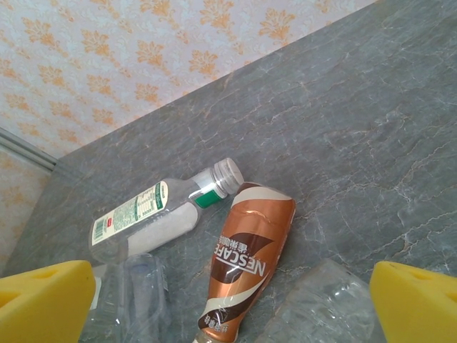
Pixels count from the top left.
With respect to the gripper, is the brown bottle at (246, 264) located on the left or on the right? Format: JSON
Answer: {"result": "right"}
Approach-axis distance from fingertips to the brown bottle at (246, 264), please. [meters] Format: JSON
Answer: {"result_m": 0.11}
